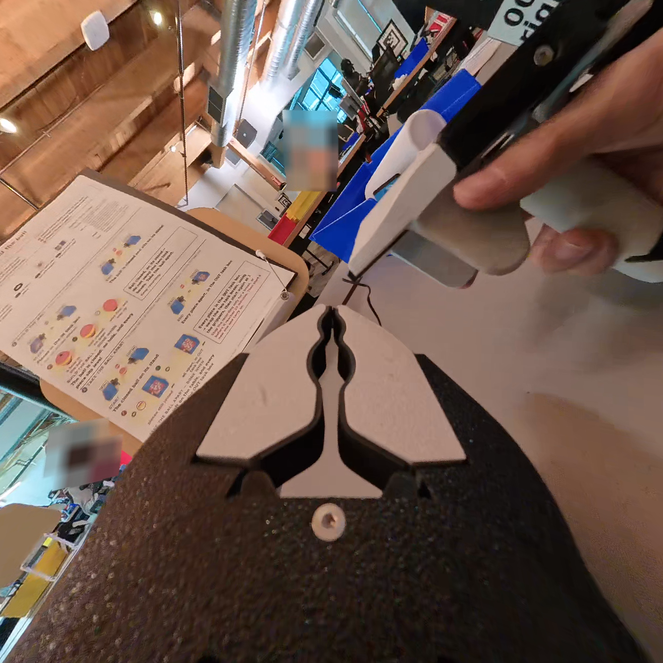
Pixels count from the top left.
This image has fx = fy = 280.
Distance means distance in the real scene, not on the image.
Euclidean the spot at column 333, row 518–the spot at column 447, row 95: 51.2 centimetres
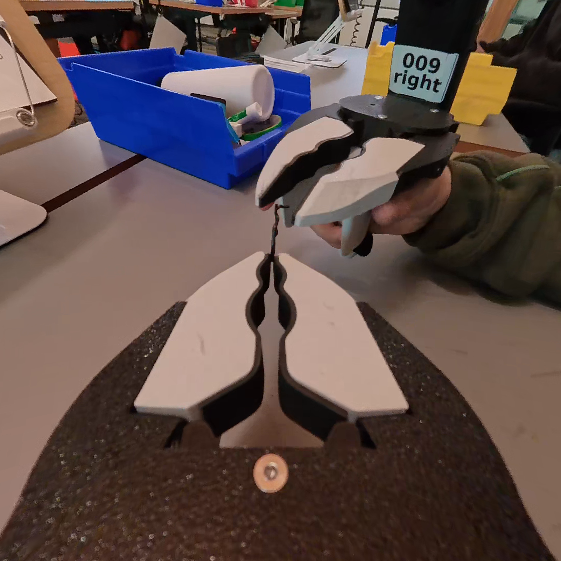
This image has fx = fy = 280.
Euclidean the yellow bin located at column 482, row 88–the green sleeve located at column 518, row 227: 52.3 centimetres
